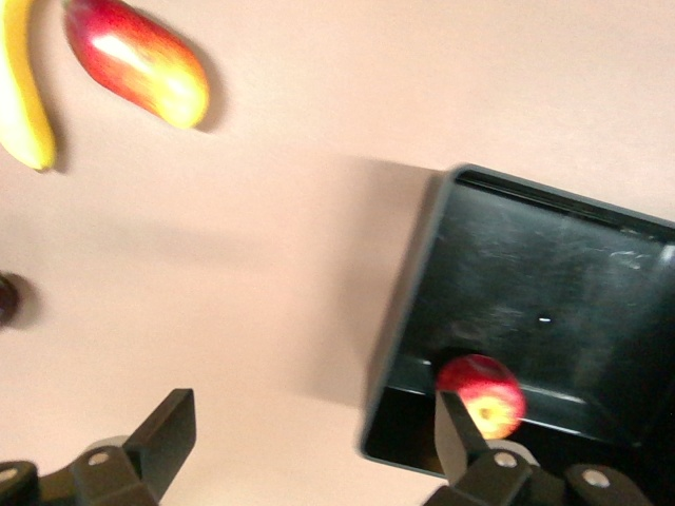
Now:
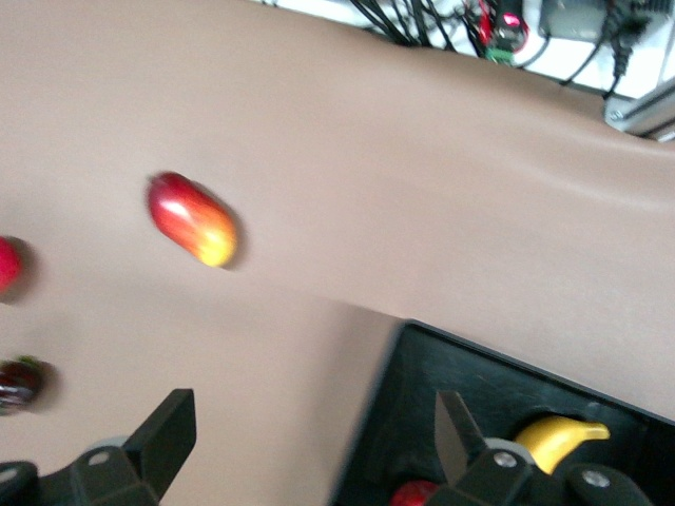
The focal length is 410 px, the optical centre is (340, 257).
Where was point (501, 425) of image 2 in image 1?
[563, 286]
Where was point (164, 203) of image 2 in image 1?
[94, 40]
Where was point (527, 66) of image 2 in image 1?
out of view
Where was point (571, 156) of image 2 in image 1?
out of view
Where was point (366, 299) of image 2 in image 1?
[392, 151]
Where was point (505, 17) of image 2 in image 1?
out of view
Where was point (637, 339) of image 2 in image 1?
out of view
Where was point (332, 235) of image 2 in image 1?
[339, 66]
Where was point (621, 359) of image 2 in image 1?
out of view
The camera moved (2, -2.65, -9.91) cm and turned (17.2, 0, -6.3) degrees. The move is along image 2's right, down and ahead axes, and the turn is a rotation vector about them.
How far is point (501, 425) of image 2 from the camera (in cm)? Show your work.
Match in image 1: (563, 286)
Lens distortion: small
Corrected for the turn = (563, 286) rotated by (-17.2, 0, 6.3) degrees = (569, 444)
Parallax in x = 569 - 501 = 68 px
Pixels from centre = 569 - 340 = 229 px
Depth = (focal length · move right - pixels from centre · move ahead) / parallax = (410 · 2 - 229 · (-9.91)) / 68 = (820 - (-2269.39)) / 68 = 3089.39 / 68 = 45.4 cm
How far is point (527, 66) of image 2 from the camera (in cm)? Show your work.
Match in image 1: out of view, so can't triangulate
Estimated depth ≈ 47.6 cm
